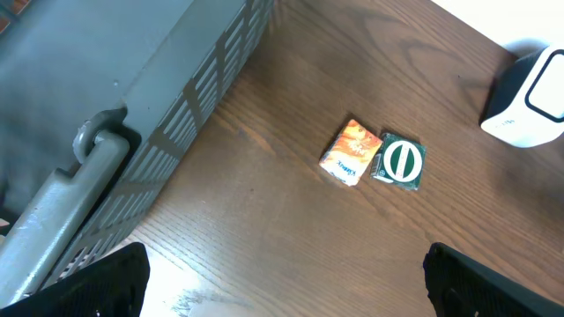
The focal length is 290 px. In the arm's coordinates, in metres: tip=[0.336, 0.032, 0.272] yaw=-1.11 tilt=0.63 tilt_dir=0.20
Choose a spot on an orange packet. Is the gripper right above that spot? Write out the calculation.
Orange packet: pixel (351, 152)
Where the gripper would land: (241, 217)
Offset right in the image ≈ 0.135 m
Offset up in the image ≈ 0.086 m
Image right, in the arm's axes = (cos(yaw), sin(yaw)) = (cos(-1.11), sin(-1.11)) = (0.445, -0.896)
Image up, in the arm's axes = (-sin(yaw), cos(yaw)) = (0.896, 0.445)
Move = offset right × image right + offset up × image up = 0.135 × (0.445, -0.896) + 0.086 × (0.896, 0.445) = (0.137, -0.083) m
Goal = tip + move = (0.336, 0.032) + (0.137, -0.083) = (0.473, -0.051) m
Length of the move = √(0.137² + (-0.083)²) = 0.160 m
Lined up (within 0.02 m)? 0.160 ≥ 0.02, so no
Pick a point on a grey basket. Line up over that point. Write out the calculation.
Grey basket: pixel (200, 35)
Where the gripper would land: (241, 217)
Offset right in the image ≈ -0.040 m
Offset up in the image ≈ 0.124 m
Image right, in the arm's axes = (cos(yaw), sin(yaw)) = (cos(-1.11), sin(-1.11)) = (0.445, -0.896)
Image up, in the arm's axes = (-sin(yaw), cos(yaw)) = (0.896, 0.445)
Move = offset right × image right + offset up × image up = -0.040 × (0.445, -0.896) + 0.124 × (0.896, 0.445) = (0.093, 0.091) m
Goal = tip + move = (0.336, 0.032) + (0.093, 0.091) = (0.429, 0.123) m
Length of the move = √(0.093² + 0.091²) = 0.130 m
Lined up before moving (within 0.02 m)? 0.130 ≥ 0.02, so no
